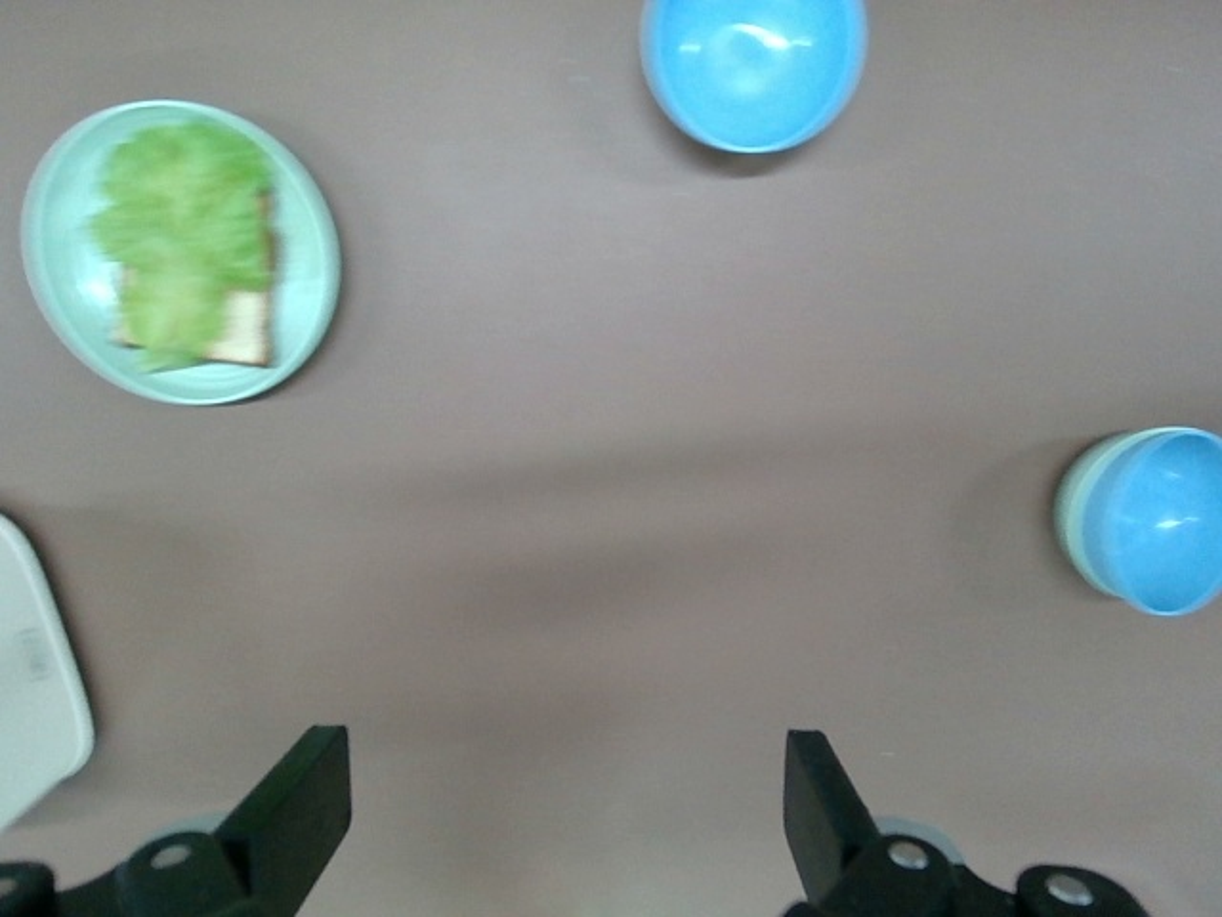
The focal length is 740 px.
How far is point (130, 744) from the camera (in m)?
0.60
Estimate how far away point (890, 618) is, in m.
0.61
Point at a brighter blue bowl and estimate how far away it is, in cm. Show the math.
Pixel: (753, 75)
Opposite edges: (646, 76), (858, 76)
Span in pixels = 858 - 646 = 212 px
Physical span ~ 13.9 cm
Depth = focal length * physical span / span in pixels = 740 * 13.9 / 212 = 48.5 cm
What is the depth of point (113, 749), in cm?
60.3
